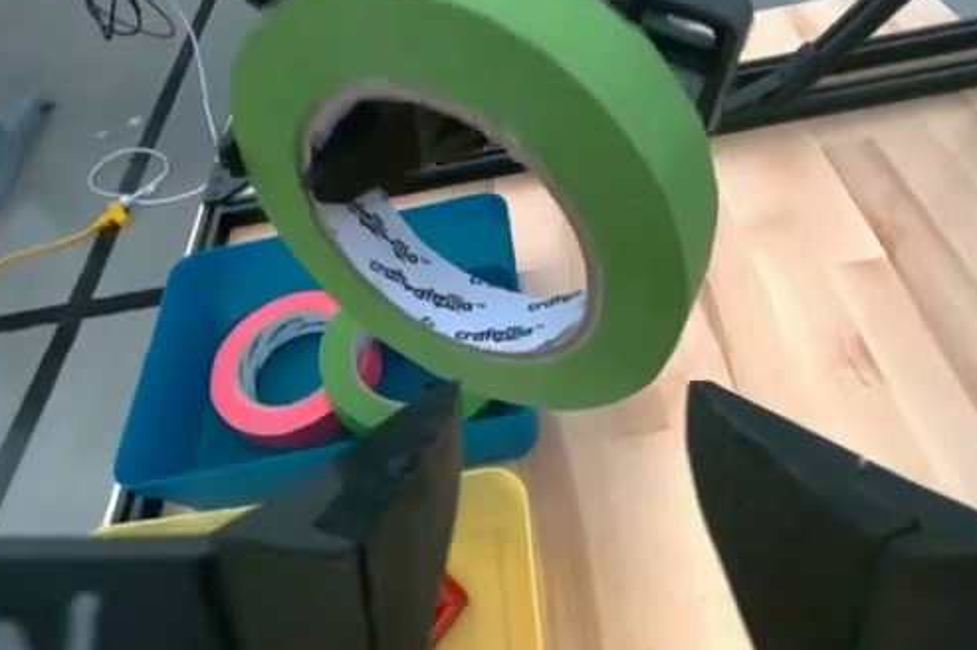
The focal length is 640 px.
Left/right direction to push the green tape roll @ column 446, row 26 to the blue bin @ column 165, row 448: left.
In distance from the camera, the green tape roll compared with the blue bin @ column 165, row 448 is closer.
Gripper direction (vertical, image) to get away from the green tape roll: down.
In image terms, the vertical direction the green tape roll must move to reach the blue bin @ column 165, row 448 is down.
